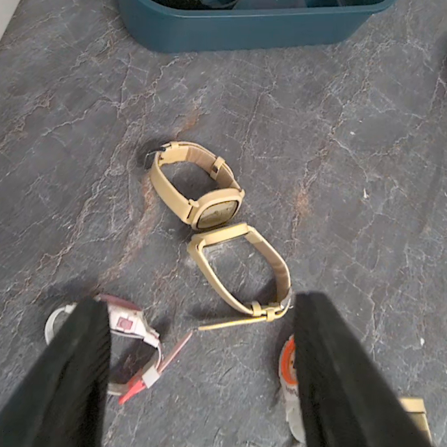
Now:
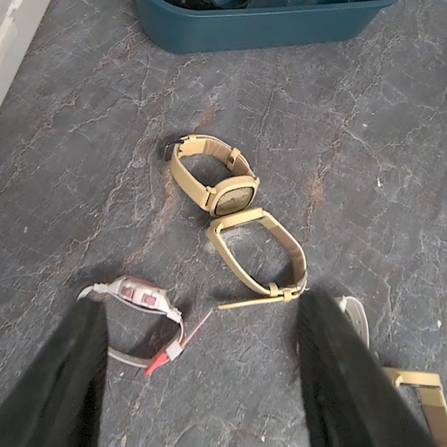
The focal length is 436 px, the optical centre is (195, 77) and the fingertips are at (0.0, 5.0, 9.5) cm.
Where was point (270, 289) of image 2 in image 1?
[253, 308]
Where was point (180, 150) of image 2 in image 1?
[161, 157]
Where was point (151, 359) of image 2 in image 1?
[125, 385]
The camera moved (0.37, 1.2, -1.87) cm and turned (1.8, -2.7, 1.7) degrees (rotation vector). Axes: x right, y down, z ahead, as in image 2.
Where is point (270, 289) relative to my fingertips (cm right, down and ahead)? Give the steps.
Same point in image 1: (253, 308)
Lens distortion: small
With the camera's turn undone = (253, 308) rotated by (-1.8, 2.7, -1.7) degrees = (282, 326)
Parallax in y = 326 - 289 = 37 px
Pixels from centre = 326 - 77 = 249 px
Depth = (focal length × move down - pixels from centre × move ahead) / parallax = (436 × 1.2 - 249 × (-1.87)) / 37 = (523.2 - (-465.63)) / 37 = 988.83 / 37 = 26.7 cm
Right of the camera ≈ 4.6 cm
Down from the camera ≈ 12.2 cm
Offset = (right, down, depth) - fingertips = (4.6, 12.2, 26.7) - (0.0, 5.0, 9.5) = (4.6, 7.2, 17.2) cm
Would the fingertips close on that exact spot? no
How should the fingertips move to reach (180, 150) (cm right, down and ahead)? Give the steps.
Same point in image 1: (161, 157)
Lens distortion: small
With the camera's turn undone = (161, 157) rotated by (-1.8, 2.7, -1.7) degrees = (184, 172)
Parallax in y = 172 - 150 = 22 px
Pixels from centre = 172 - 77 = 95 px
Depth = (focal length × move down - pixels from centre × move ahead) / parallax = (436 × 1.2 - 95 × (-1.87)) / 22 = (523.2 - (-177.65)) / 22 = 700.85 / 22 = 31.9 cm
Right of the camera ≈ -1.2 cm
Down from the camera ≈ 5.0 cm
Offset = (right, down, depth) - fingertips = (-1.2, 5.0, 31.9) - (0.0, 5.0, 9.5) = (-1.2, 0.0, 22.4) cm
Would the fingertips close on that exact spot? no
